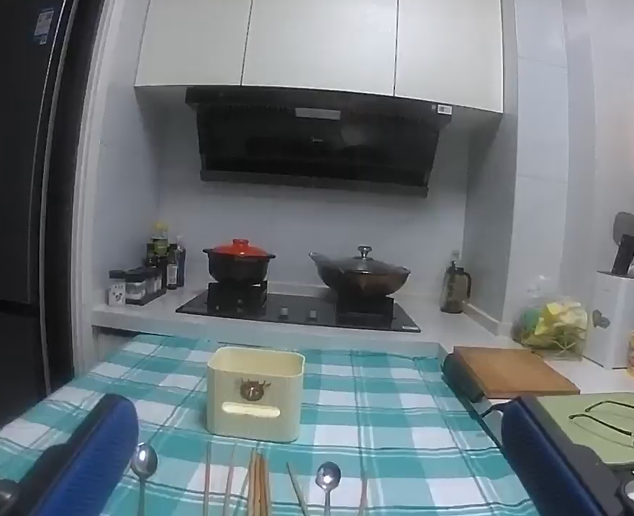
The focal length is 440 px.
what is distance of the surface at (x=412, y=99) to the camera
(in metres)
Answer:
1.341 m.
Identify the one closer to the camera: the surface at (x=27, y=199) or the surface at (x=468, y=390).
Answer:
The surface at (x=468, y=390).
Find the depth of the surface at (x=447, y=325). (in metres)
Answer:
I'd estimate 1.400 m.
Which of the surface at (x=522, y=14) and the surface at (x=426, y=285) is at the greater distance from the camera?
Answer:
The surface at (x=426, y=285) is farther.
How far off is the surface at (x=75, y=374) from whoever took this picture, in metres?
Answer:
The camera is 1.148 m from the surface at (x=75, y=374).
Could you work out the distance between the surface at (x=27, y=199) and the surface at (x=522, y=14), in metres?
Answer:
That's roughly 1.675 m.
